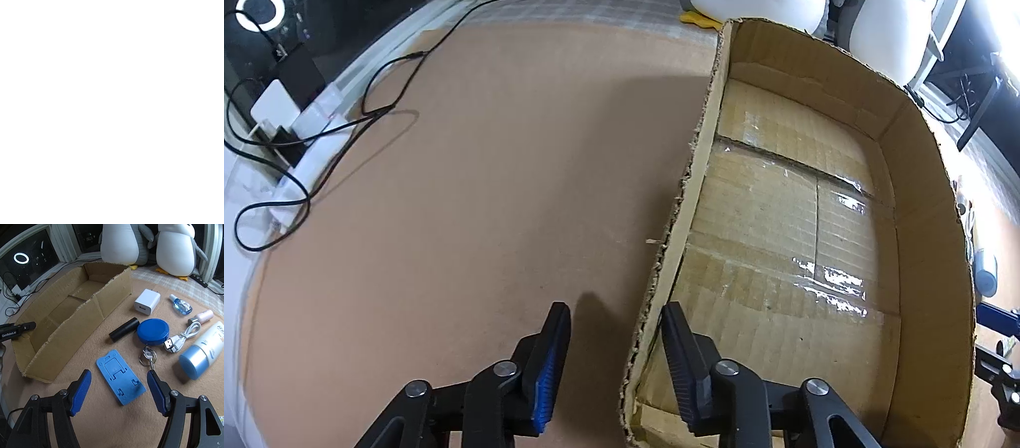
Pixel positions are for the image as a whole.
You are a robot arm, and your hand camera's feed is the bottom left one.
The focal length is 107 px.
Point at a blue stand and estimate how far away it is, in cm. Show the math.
Pixel: (120, 377)
Opposite edges: (108, 385), (130, 368)
Span in the image = sqrt((130 - 108)**2 + (385 - 368)**2) = 28 px
True span ~ 3.7 cm
Depth = focal length * true span / span in the image = 107 * 3.7 / 28 = 14.1 cm
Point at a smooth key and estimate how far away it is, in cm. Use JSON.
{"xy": [148, 356], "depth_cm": 14.5}
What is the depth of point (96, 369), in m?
0.155
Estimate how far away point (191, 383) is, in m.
0.123
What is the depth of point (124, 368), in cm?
14.4
